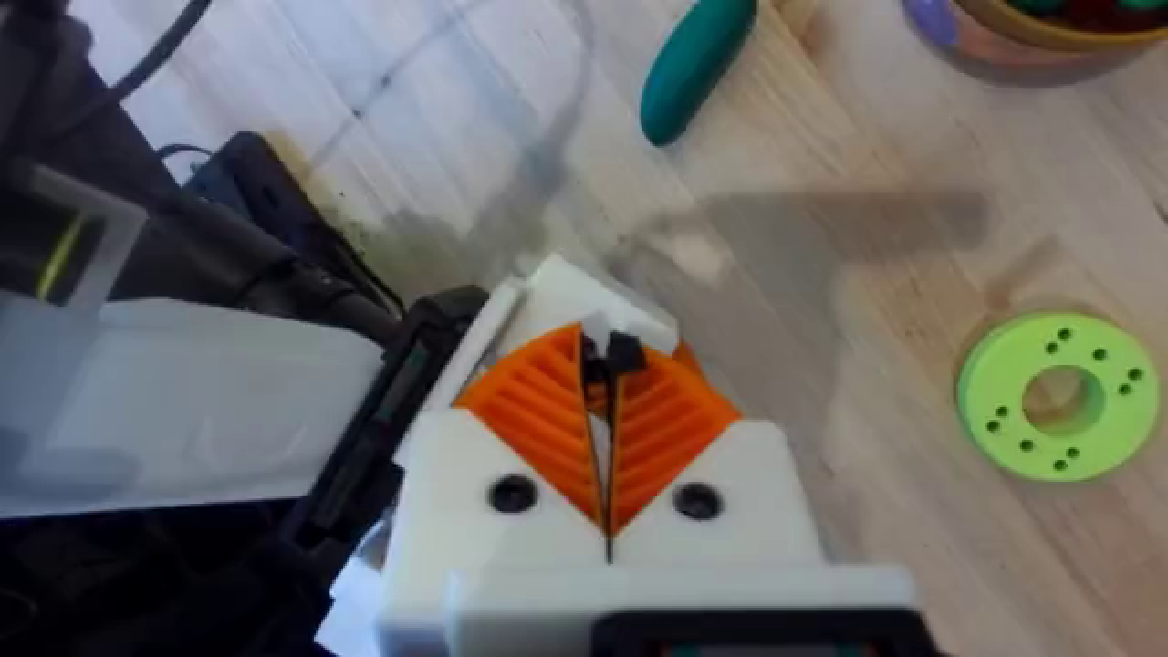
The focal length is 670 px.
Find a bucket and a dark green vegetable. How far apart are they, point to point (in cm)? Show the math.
Bucket: pixel (1041, 28), depth ~ 24.9 cm
Dark green vegetable: pixel (694, 64), depth ~ 33.8 cm
Difference in the image plane ~ 11.8 cm
Depth difference = 33.8 - 24.9 = 8.9 cm
Distance = sqrt(difference in the image plane**2 + depth difference**2) = sqrt(11.8**2 + 8.9**2) = 14.8 cm
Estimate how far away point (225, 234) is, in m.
0.24
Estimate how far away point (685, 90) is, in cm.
34.3
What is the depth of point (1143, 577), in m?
0.36
